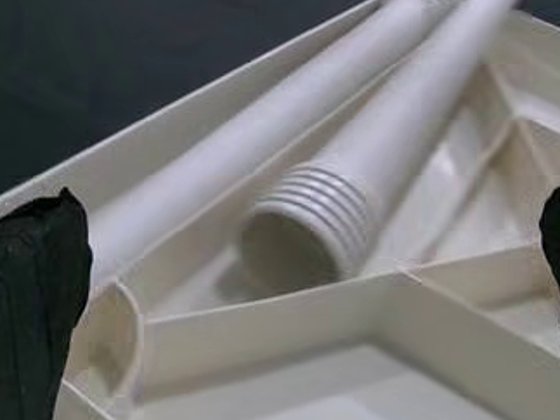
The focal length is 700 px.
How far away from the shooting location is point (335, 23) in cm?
37.7

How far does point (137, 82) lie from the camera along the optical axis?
0.341m

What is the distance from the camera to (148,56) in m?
0.362

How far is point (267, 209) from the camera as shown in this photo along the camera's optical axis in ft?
0.756

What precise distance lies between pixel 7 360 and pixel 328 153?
192 millimetres

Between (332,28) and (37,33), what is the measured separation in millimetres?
157

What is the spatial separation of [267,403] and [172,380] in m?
0.029

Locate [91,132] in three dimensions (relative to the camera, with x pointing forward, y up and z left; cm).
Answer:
(30.3, 3.4, 8.2)

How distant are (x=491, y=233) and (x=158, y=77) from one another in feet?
0.574

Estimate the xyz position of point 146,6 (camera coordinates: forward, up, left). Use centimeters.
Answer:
(40.6, 12.1, 7.9)

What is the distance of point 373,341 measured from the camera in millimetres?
235

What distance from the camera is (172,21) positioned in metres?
0.397

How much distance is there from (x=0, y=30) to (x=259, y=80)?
14.2 cm

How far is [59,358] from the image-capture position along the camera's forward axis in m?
0.093

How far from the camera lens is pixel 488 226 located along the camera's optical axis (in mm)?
297

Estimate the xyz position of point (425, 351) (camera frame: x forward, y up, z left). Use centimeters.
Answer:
(23.3, -4.5, -4.7)

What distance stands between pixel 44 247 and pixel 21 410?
0.063ft

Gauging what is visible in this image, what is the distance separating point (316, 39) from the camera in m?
0.363
